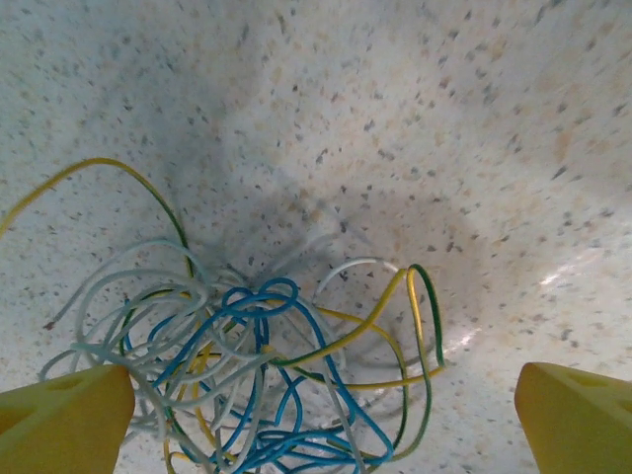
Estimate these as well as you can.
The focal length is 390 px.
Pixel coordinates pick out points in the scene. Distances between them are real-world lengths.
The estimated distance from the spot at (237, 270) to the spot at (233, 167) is 3.8 centimetres.
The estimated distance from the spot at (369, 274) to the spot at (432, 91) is 6.1 centimetres.
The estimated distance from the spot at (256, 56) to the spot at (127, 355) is 12.6 centimetres.
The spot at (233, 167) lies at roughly 13.5 centimetres from the camera.
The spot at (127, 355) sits 15.8 centimetres from the camera.
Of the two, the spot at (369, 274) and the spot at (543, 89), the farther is the spot at (369, 274).
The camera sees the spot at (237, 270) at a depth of 14.4 centimetres.
